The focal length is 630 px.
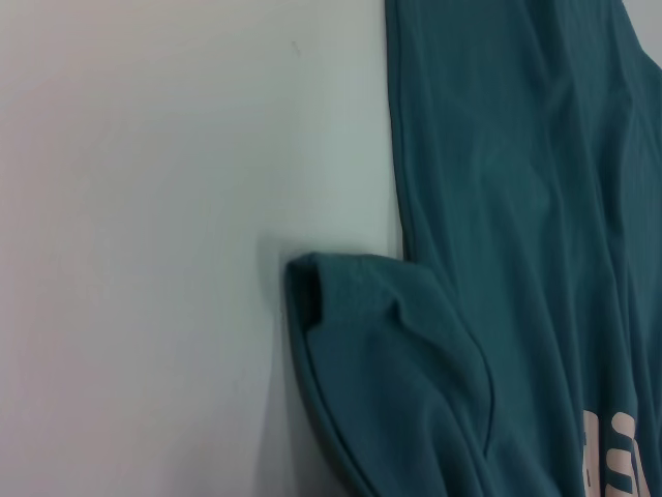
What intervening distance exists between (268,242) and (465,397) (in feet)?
0.32

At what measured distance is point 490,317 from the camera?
0.904ft

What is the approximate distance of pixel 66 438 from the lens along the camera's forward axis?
0.418 ft

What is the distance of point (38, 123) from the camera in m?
0.13

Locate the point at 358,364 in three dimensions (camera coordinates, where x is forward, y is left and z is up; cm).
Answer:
(20.3, -1.1, -3.6)

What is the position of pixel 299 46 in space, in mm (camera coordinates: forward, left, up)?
(210, 8, 69)

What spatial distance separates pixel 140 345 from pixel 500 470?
6.56 inches

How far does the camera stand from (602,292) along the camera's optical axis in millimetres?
385

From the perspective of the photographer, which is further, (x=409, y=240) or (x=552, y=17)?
(x=552, y=17)

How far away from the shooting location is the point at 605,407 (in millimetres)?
368

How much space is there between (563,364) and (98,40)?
278mm

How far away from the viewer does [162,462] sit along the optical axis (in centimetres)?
14.3

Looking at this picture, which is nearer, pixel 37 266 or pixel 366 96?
pixel 37 266

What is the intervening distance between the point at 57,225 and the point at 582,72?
446 millimetres

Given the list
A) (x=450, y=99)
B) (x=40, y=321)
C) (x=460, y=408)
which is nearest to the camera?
(x=40, y=321)

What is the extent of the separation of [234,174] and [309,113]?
0.147ft

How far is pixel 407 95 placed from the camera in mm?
256

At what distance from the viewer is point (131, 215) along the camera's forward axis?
14.8 cm

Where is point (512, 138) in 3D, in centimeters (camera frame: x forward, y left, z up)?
(33.7, -10.0, 6.1)

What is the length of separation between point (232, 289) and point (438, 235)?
0.11 metres

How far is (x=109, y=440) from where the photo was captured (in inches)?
5.29

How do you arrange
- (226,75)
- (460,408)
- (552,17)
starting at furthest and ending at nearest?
1. (552,17)
2. (460,408)
3. (226,75)

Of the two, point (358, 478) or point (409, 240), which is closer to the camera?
point (358, 478)
